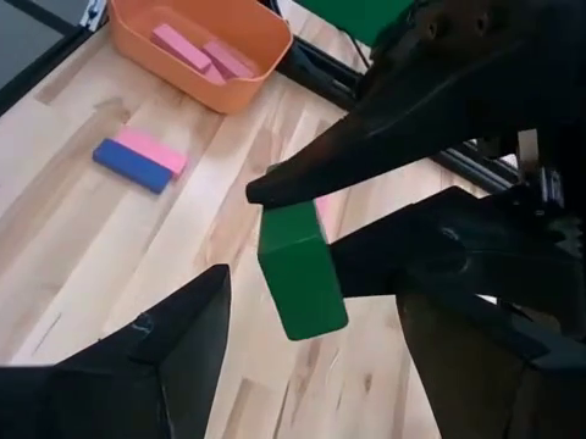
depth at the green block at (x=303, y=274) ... 3 in
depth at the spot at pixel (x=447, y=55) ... 4 in
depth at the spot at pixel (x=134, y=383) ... 2 in
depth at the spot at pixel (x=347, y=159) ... 4 in
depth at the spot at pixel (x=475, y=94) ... 4 in
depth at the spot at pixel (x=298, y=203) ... 4 in
